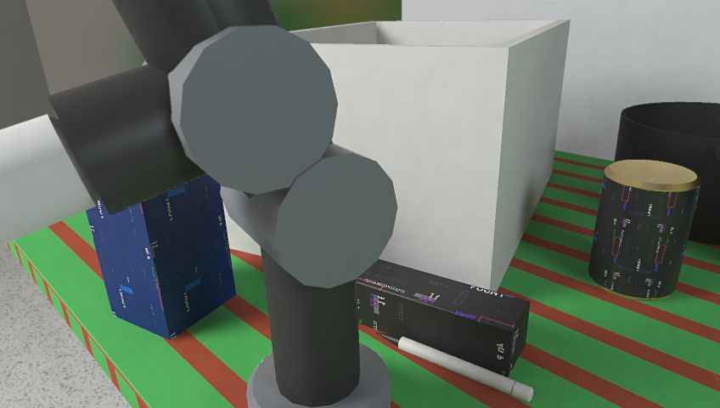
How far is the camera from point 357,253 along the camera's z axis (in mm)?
255

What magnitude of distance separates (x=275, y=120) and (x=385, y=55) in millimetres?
214

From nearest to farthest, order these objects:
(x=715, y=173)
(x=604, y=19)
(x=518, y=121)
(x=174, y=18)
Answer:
(x=174, y=18), (x=518, y=121), (x=715, y=173), (x=604, y=19)

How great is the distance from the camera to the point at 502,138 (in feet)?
1.256

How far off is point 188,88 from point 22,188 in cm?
7.0

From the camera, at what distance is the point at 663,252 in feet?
1.383

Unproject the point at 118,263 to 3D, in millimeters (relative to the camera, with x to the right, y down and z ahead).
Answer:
(-198, 48, 411)

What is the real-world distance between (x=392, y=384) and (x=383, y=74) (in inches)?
9.39

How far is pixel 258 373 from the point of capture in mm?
322

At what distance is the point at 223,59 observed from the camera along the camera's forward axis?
19.1cm

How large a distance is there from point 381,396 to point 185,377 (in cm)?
15.8

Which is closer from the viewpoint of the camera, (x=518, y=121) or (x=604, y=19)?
(x=518, y=121)

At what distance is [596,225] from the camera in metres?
0.462

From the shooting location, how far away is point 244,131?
0.204 metres

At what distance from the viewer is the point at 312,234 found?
0.236 m

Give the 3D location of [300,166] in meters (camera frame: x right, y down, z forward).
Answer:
(-0.026, -0.017, 0.224)

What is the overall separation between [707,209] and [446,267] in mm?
306

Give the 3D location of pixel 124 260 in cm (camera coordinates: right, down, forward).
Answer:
(-19.0, 4.6, 40.5)

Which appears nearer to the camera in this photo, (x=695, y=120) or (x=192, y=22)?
(x=192, y=22)

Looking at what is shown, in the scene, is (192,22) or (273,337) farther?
(273,337)

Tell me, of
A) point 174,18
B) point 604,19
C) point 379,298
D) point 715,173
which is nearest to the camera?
point 174,18

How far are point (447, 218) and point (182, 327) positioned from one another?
0.241m

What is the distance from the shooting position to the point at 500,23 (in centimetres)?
71.3
